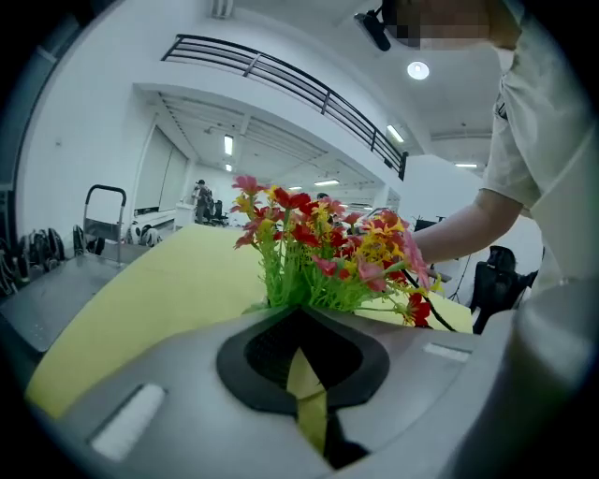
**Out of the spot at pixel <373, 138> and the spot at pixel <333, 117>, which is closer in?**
Looks like the spot at pixel <333, 117>.

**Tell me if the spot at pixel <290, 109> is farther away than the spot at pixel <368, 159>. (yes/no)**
no

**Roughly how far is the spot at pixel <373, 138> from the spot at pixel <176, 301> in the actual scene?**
They're about 4.23 m apart.

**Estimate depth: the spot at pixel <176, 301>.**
Depth: 0.16 m.

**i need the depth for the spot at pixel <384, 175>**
Roughly 3.05 m.

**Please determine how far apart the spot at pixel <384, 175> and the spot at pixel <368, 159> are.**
That's roughly 0.72 m.

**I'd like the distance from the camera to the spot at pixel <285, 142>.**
Its depth is about 2.96 m.

